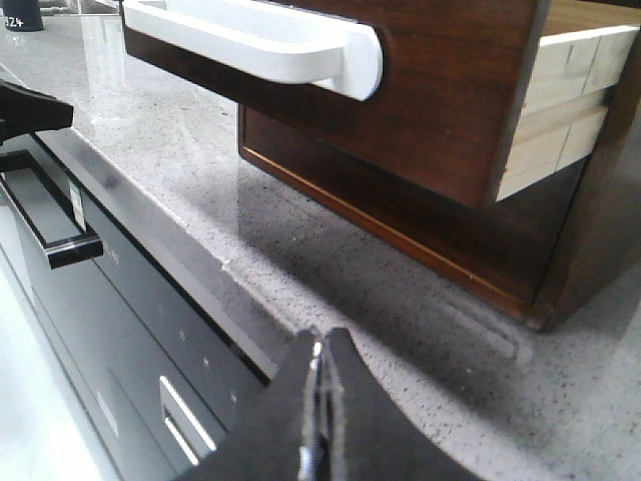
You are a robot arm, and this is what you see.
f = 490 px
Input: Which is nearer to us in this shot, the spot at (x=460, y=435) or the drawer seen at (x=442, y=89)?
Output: The drawer seen at (x=442, y=89).
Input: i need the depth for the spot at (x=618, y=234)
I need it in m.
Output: Approx. 0.316 m.
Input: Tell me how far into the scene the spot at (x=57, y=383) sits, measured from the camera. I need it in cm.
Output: Approx. 124.7 cm.
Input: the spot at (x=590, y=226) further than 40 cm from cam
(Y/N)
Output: N.
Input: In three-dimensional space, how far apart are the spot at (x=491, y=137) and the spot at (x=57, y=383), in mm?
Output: Approx. 1360 mm.
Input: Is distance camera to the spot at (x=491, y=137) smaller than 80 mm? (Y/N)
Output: N.
